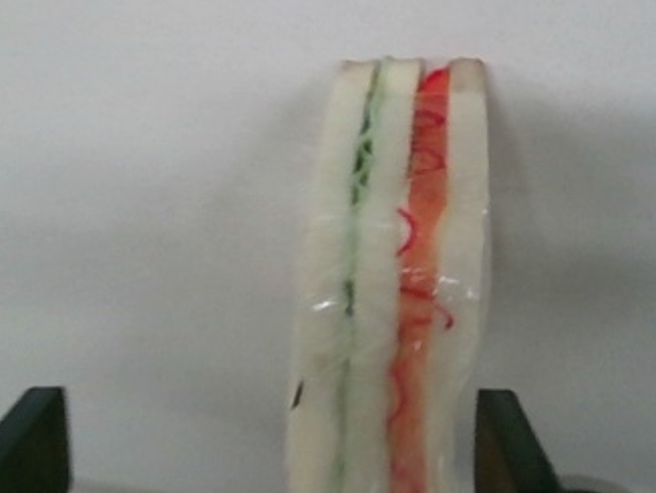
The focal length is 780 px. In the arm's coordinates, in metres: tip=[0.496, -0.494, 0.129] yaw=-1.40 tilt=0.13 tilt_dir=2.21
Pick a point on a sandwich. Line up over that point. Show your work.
Sandwich: pixel (393, 329)
Going straight down, the gripper lands at: (307, 320)
Gap right in the image ≈ 0.022 m
Gap up in the image ≈ -0.001 m
Image right, in the arm's axes = (cos(yaw), sin(yaw)) = (cos(-1.40), sin(-1.40)) = (0.170, -0.985)
Image up, in the arm's axes = (-sin(yaw), cos(yaw)) = (0.985, 0.170)
Move = gap right * image right + gap up * image up = 0.022 * (0.170, -0.985) + (-0.001) * (0.985, 0.170) = (0.003, -0.022) m
New position = tip + move = (0.496, -0.494) + (0.003, -0.022) = (0.499, -0.516) m
Length of the move = sqrt(0.003^2 + (-0.022)^2) = 0.022 m
Lined up to begin with (within 0.02 m)? 0.022 >= 0.02, so no
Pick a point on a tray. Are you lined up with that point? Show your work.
Tray: pixel (87, 65)
Going straight down, the gripper lands at: (307, 320)
Gap right in the image ≈ -0.087 m
Gap up in the image ≈ 0.059 m
Image right, in the arm's axes = (cos(yaw), sin(yaw)) = (cos(-1.40), sin(-1.40)) = (0.170, -0.985)
Image up, in the arm's axes = (-sin(yaw), cos(yaw)) = (0.985, 0.170)
Move = gap right * image right + gap up * image up = -0.087 * (0.170, -0.985) + 0.059 * (0.985, 0.170) = (0.043, 0.096) m
New position = tip + move = (0.496, -0.494) + (0.043, 0.096) = (0.539, -0.398) m
Length of the move = sqrt(0.043^2 + 0.096^2) = 0.105 m
Lined up (within 0.02 m)? 0.105 >= 0.02, so no
